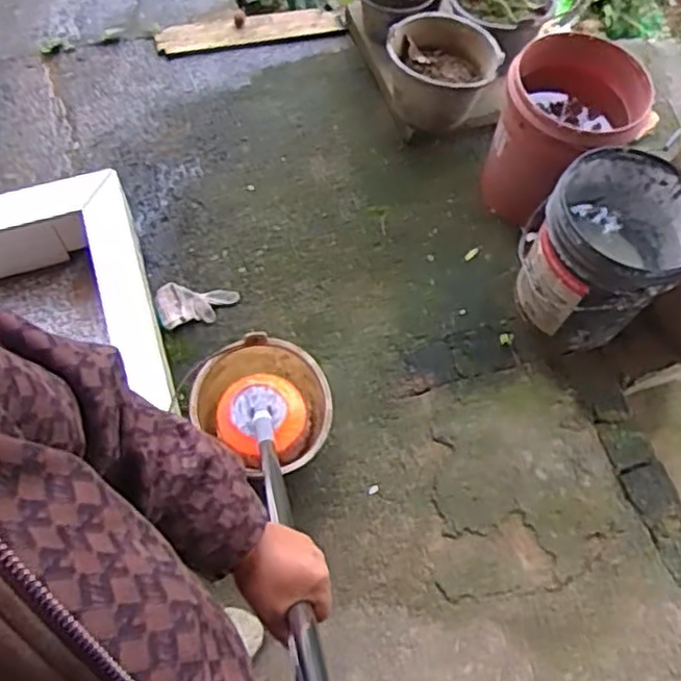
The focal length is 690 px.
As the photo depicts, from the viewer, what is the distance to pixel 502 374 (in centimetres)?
161.1

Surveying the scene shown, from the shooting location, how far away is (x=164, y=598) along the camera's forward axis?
11.63 inches

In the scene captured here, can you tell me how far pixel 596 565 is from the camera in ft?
4.73

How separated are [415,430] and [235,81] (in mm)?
1118

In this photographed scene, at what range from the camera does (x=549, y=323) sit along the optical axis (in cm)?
158.0

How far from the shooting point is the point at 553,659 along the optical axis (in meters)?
1.36

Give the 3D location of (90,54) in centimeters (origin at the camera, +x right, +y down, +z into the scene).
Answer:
(-70.8, -80.8, 195.4)

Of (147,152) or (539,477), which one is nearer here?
(539,477)

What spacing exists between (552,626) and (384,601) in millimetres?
344

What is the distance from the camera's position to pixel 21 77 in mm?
1905

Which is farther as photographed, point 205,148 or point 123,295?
point 205,148

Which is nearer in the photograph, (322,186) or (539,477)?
(539,477)

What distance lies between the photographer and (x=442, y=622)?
1.36 m

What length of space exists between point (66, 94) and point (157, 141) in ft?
1.00

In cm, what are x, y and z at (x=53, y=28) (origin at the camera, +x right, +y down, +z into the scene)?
(-82.5, -89.7, 198.9)

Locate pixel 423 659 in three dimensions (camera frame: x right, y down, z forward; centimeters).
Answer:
(15.8, 61.1, 132.3)

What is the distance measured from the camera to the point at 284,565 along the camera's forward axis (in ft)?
1.86

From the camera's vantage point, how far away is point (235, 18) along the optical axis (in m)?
2.06

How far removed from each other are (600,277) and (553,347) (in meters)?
0.30

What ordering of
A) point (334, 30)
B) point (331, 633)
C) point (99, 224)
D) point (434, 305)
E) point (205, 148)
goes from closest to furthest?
point (331, 633)
point (99, 224)
point (434, 305)
point (205, 148)
point (334, 30)

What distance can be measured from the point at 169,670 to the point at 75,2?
2238 mm

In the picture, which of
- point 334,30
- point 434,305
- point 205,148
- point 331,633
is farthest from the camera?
point 334,30

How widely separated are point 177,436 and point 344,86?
5.366ft
